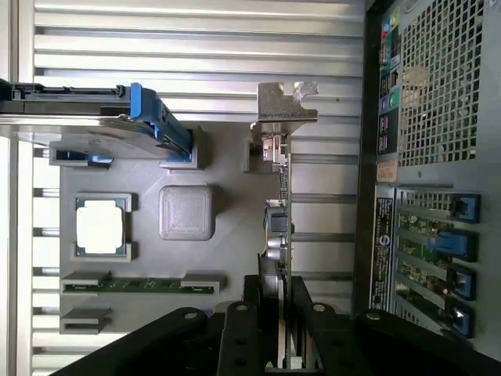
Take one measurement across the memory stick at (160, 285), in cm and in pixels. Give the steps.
Real size ~ 13.7 cm
Endpoints: (66, 284), (212, 286)
Size in pixels = sqrt((212 - 66)**2 + (286 - 284)**2) = 146 px
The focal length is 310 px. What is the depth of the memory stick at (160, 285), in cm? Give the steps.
Depth = focal length * real size / size in pixels = 310 * 13.7 / 146 = 29.1 cm
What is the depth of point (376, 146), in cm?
28.8
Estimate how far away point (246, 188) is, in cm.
30.1
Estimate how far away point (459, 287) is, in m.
0.169
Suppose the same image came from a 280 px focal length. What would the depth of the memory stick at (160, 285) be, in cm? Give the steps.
Depth = focal length * real size / size in pixels = 280 * 13.7 / 146 = 26.3 cm
